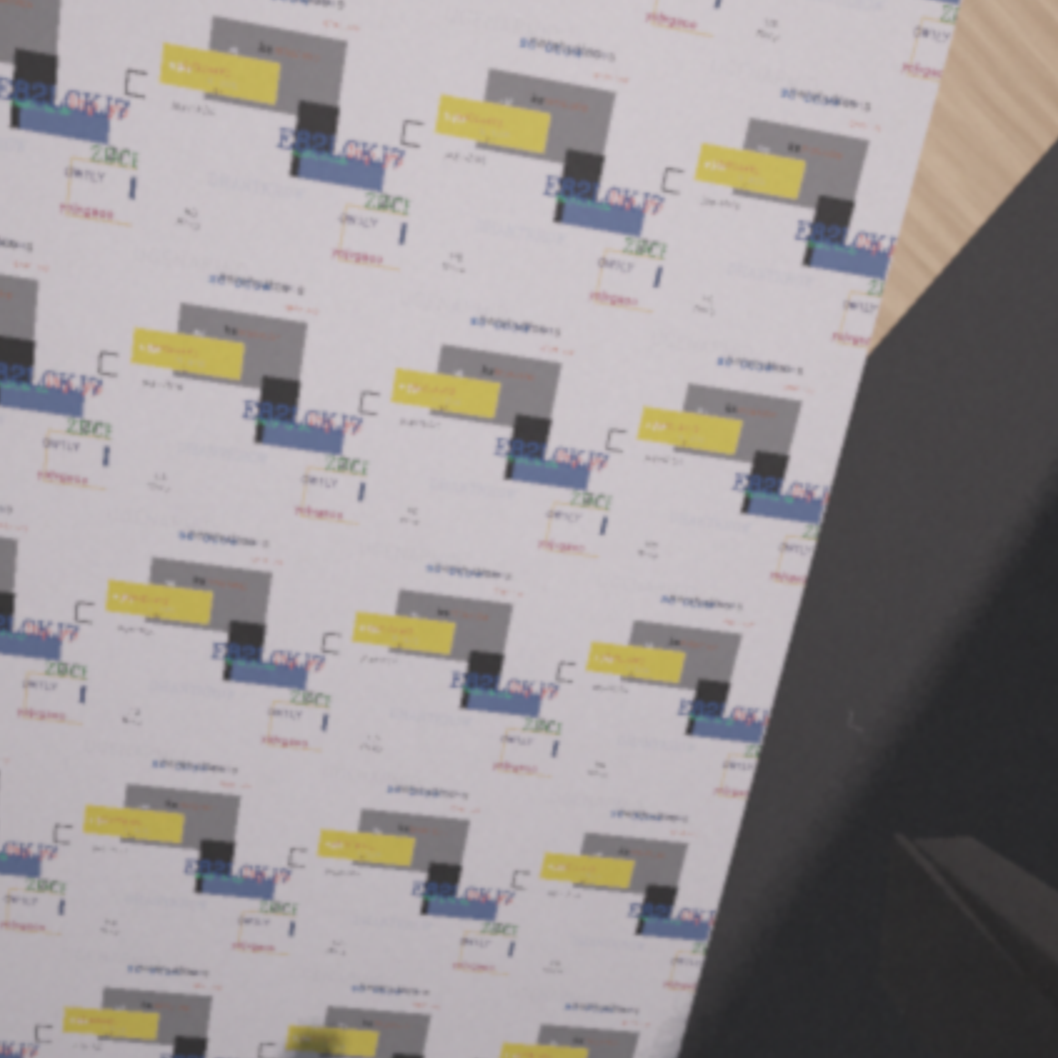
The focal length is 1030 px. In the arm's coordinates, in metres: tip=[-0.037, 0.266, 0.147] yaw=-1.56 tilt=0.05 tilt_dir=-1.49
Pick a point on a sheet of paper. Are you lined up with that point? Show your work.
Sheet of paper: pixel (303, 483)
Where the gripper would land: (342, 603)
Gap right in the picture ≈ -0.007 m
Gap up in the picture ≈ 0.026 m
Picture right, in the arm's axes = (cos(yaw), sin(yaw)) = (cos(-1.56), sin(-1.56)) = (0.011, -1.000)
Picture up, in the arm's axes = (-sin(yaw), cos(yaw)) = (1.000, 0.011)
Move = gap right × picture right + gap up × picture up = -0.007 × (0.011, -1.000) + 0.026 × (1.000, 0.011) = (0.026, 0.007) m
Goal = tip + move = (-0.037, 0.266) + (0.026, 0.007) = (-0.011, 0.273) m
Distance to move = √(0.026² + 0.007²) = 0.027 m
Lined up (within 0.02 m)? 0.027 ≥ 0.02, so no
